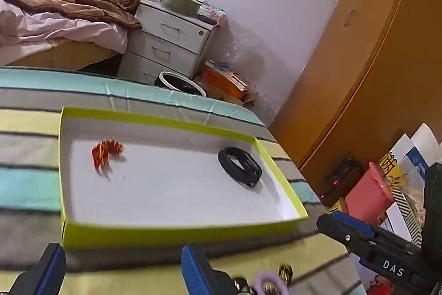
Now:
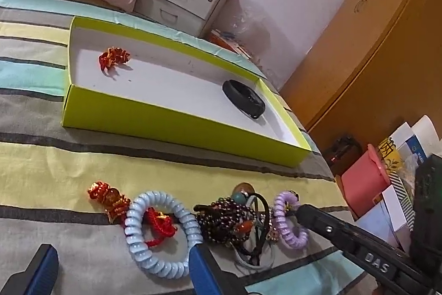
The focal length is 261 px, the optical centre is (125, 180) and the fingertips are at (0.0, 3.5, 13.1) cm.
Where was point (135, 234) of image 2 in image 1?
out of view
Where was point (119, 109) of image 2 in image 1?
[115, 235]
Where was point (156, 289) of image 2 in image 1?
out of view
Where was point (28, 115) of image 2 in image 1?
[29, 240]
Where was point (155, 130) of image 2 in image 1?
[151, 243]
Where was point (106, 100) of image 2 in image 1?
[101, 232]
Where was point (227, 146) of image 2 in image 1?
[222, 237]
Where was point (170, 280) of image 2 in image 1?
out of view
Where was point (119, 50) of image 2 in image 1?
[111, 143]
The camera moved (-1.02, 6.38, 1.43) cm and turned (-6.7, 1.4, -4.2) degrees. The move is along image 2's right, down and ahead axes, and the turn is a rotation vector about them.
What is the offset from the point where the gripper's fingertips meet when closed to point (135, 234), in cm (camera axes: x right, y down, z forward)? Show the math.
Same point in image 1: out of view, so can't triangulate
Depth by eye: about 13.7 cm
Right of the camera = (x - centre x) * depth / focal length = (135 - 125) * 13.7 / 261 = 0.5 cm
Down from the camera = (y - centre y) * depth / focal length = (234 - 180) * 13.7 / 261 = 2.8 cm
From the fingertips = (right, down, depth) - fingertips = (0.5, 2.8, 13.7) - (0.0, 3.5, 13.1) = (0.5, -0.7, 0.6) cm
Would the fingertips close on that exact spot? maybe
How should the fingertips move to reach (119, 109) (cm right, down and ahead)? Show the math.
Same point in image 1: (115, 235)
Lens distortion: small
Corrected for the turn = (115, 235) rotated by (6.7, -1.4, 4.2) degrees = (106, 203)
Shift in y = 203 - 109 = 94 px
Pixels from centre = 203 - 180 = 23 px
Depth = (focal length * move down - pixels from centre * move ahead) / shift = (261 * 6.38 - 23 * 1.43) / 94 = (1665.18 - 32.89) / 94 = 1632.29 / 94 = 17.4 cm
Right of the camera: about -0.4 cm
Down from the camera: about -4.9 cm
From the fingertips = (right, down, depth) - fingertips = (-0.4, -4.9, 17.4) - (0.0, 3.5, 13.1) = (-0.4, -8.4, 4.3) cm
Would the fingertips close on that exact spot? no
